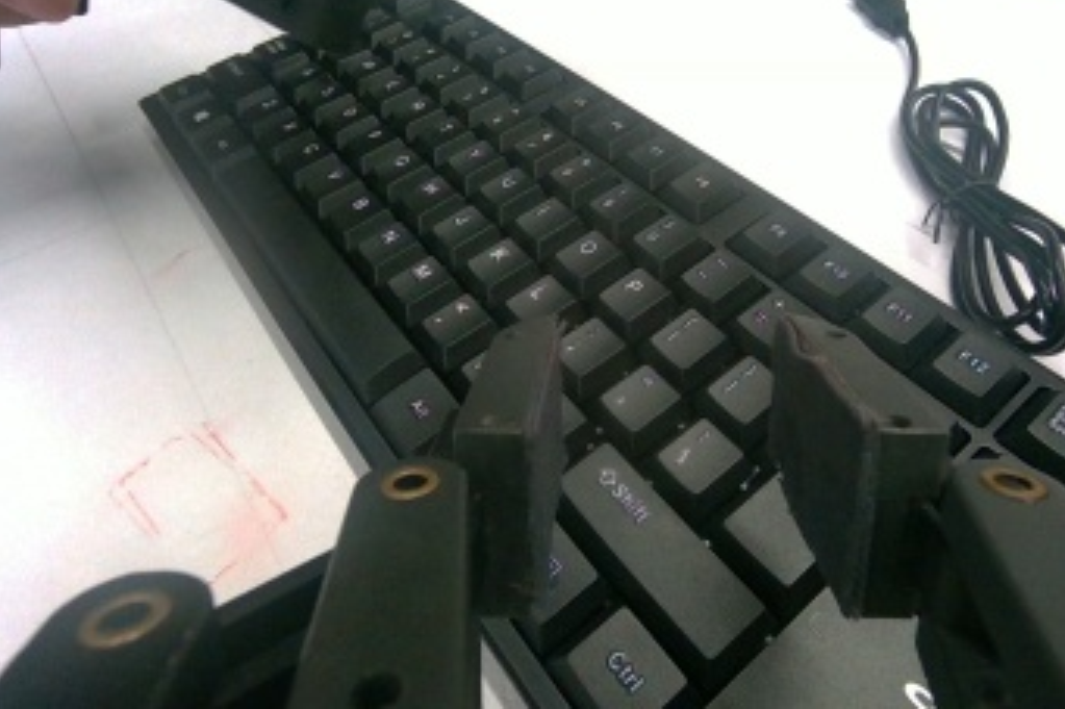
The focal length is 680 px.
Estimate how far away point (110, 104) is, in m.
0.282
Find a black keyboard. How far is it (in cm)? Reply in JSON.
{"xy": [445, 198], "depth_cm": 19.7}
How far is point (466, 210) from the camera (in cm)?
19.3
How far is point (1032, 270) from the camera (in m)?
0.167
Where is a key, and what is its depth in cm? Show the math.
Pixel: (679, 588)
Opposite edges: (577, 463), (739, 658)
Apparent size = sqrt((739 - 577)^2 + (658 - 463)^2) = 254 px
Physical size: about 4.7 cm
Distance from the camera = focal length * physical size / apparent size = 680 * 4.7 / 254 = 12.6 cm
